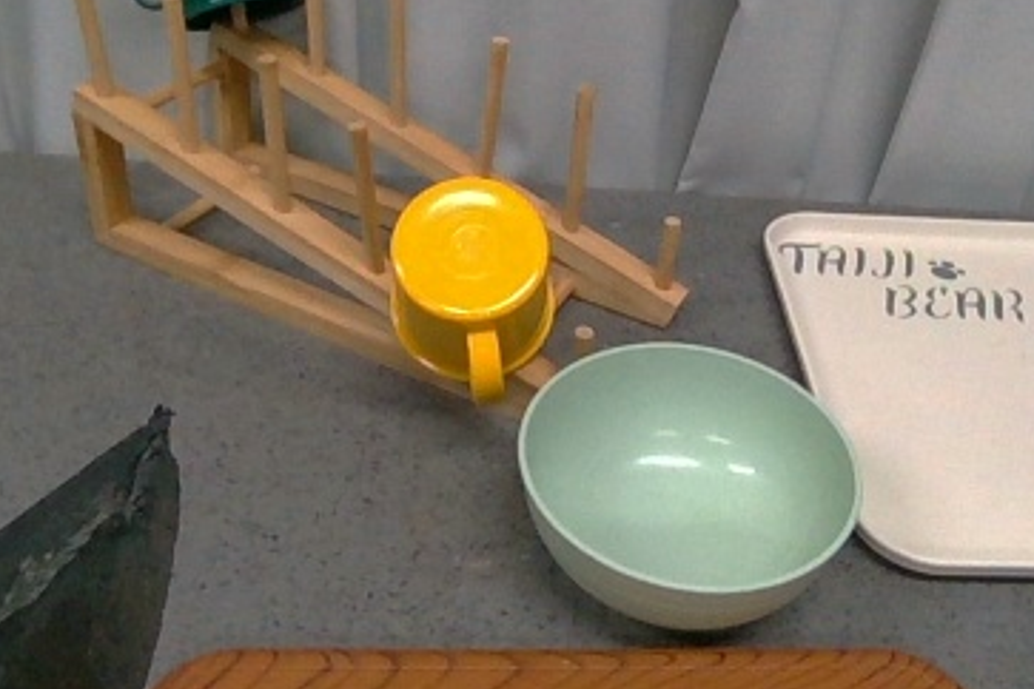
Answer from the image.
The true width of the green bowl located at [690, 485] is 13.1 cm.
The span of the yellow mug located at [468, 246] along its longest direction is 9.4 cm.
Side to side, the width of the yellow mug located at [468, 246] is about 6.6 cm.
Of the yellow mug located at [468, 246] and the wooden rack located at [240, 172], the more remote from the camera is the wooden rack.
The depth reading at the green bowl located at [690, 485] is 50.2 cm.
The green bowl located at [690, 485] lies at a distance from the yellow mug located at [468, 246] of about 14.5 cm.
